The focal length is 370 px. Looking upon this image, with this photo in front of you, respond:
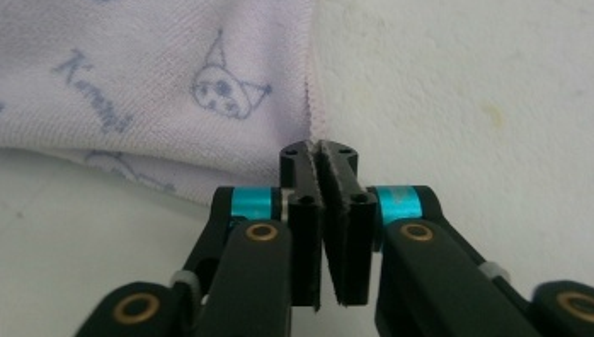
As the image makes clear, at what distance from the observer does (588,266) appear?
0.121 meters

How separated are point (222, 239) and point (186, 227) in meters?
0.049

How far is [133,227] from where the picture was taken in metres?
0.118

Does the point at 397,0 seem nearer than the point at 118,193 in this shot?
No

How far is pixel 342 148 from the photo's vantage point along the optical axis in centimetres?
9.9

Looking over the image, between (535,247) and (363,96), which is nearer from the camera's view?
(535,247)

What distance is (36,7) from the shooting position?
10.2cm

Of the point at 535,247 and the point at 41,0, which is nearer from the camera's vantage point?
the point at 41,0

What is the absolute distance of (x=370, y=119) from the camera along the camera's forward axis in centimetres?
14.0

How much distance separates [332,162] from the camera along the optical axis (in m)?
0.091

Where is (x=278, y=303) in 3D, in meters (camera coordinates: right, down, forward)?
(-0.003, 0.019, 0.053)

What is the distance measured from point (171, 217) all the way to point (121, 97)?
0.040 meters

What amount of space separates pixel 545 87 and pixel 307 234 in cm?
12.8

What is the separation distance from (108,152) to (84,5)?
0.046 m

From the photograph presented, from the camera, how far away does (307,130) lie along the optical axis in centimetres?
11.4

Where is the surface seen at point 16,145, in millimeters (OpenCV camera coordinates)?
(-85, -7, 107)

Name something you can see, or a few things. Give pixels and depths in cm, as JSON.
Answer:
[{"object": "towel", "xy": [111, 58], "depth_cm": 11.0}]

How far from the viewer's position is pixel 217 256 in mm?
71
